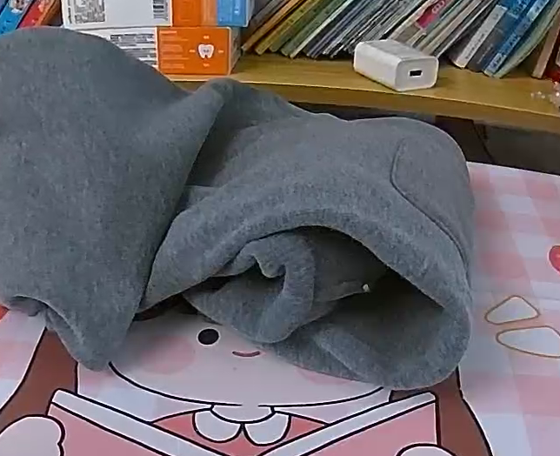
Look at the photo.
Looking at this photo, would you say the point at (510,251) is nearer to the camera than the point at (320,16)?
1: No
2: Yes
2: Yes
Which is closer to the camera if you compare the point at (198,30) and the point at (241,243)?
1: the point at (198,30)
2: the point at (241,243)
2: the point at (241,243)
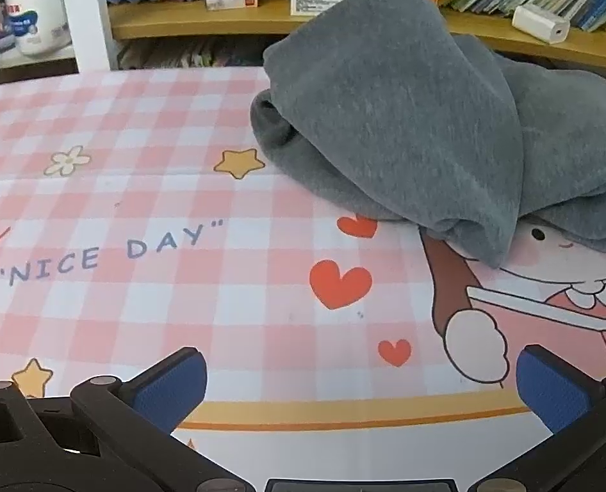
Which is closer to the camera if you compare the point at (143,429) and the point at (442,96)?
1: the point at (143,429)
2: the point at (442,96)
1: the point at (143,429)
